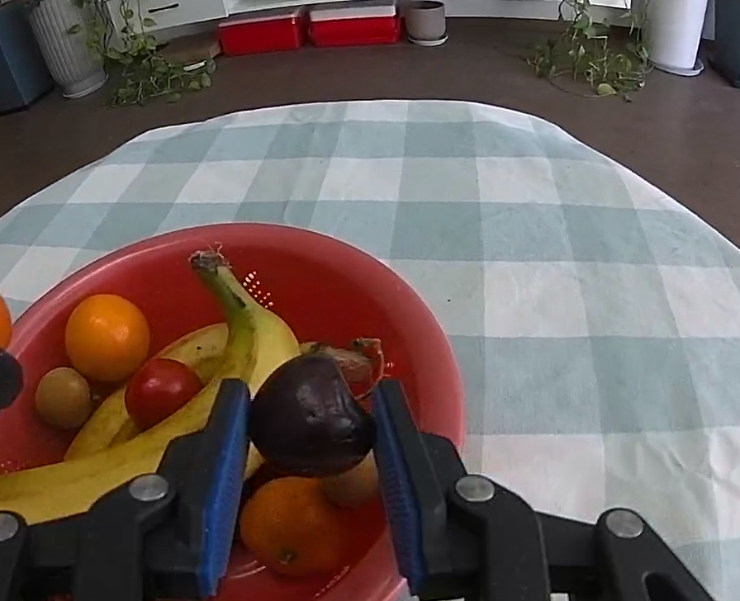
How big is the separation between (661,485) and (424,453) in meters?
0.15

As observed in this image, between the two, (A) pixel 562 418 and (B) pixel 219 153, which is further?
(B) pixel 219 153

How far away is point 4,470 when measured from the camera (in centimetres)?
15.6

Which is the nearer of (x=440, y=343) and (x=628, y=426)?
(x=440, y=343)

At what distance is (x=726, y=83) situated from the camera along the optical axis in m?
1.49

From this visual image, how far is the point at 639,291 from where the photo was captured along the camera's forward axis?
0.25m

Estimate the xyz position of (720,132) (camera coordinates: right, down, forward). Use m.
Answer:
(1.132, -0.496, 1.259)

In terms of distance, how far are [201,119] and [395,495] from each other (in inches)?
64.89

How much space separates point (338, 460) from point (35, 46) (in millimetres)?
2576

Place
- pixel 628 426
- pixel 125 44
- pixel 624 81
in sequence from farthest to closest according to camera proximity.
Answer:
pixel 125 44 → pixel 624 81 → pixel 628 426

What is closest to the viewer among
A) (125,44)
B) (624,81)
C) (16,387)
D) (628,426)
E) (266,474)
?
(16,387)

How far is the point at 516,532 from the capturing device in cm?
7.1

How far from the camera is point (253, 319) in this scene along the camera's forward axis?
18.3cm

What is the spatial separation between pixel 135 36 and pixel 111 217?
70.45 inches

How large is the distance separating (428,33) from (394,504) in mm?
1952

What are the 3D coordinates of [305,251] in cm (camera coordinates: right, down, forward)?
(-2.7, -2.1, 21.3)

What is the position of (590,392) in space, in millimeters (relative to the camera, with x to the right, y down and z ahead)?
(100, 42, 212)

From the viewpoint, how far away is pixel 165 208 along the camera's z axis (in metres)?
0.34

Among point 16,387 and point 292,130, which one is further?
point 292,130

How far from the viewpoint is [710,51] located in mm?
1601

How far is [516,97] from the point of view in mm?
1425

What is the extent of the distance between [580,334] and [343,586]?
0.557ft

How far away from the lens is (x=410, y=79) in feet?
5.10
